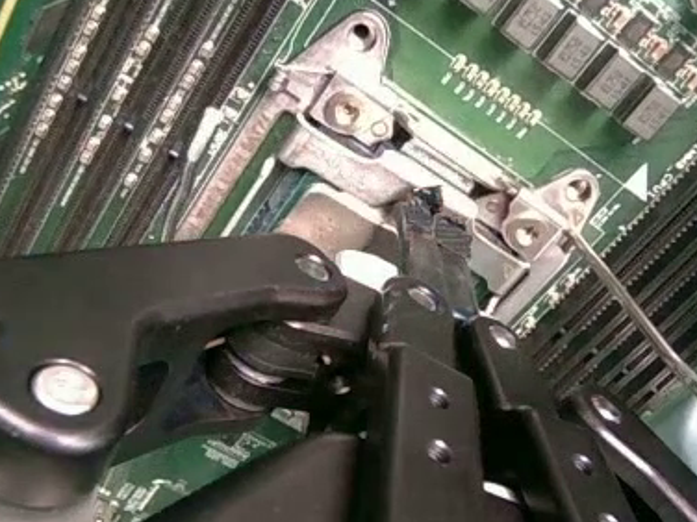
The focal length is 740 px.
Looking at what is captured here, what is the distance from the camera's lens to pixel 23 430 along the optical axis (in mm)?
64

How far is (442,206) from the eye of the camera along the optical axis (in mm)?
156

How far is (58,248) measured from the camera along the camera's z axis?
6.51 inches

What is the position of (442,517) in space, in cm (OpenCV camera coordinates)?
(0.9, 2.6, 7.3)

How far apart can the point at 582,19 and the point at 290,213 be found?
68 mm

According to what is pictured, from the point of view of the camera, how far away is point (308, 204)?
0.501 feet

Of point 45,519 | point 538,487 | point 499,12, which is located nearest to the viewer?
point 45,519

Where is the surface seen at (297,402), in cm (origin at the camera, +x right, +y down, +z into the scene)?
(-0.8, 2.2, 11.3)

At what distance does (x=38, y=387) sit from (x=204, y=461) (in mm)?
139

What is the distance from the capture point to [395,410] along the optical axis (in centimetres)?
8.7

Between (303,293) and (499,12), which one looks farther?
(499,12)

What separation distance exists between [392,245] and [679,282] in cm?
6.8

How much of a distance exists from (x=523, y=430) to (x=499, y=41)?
0.080 m

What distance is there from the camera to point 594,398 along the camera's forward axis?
0.119 meters

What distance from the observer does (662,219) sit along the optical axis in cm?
15.5

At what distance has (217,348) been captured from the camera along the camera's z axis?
11.0 cm

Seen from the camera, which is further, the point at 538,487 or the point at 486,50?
the point at 486,50

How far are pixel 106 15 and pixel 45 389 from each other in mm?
95

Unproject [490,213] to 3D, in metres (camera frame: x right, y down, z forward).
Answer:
(0.031, -0.010, 0.158)

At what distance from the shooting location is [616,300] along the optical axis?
0.553ft

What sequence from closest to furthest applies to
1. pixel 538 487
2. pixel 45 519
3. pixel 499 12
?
pixel 45 519, pixel 538 487, pixel 499 12

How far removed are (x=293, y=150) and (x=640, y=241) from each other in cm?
7.7

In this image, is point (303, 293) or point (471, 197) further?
point (471, 197)
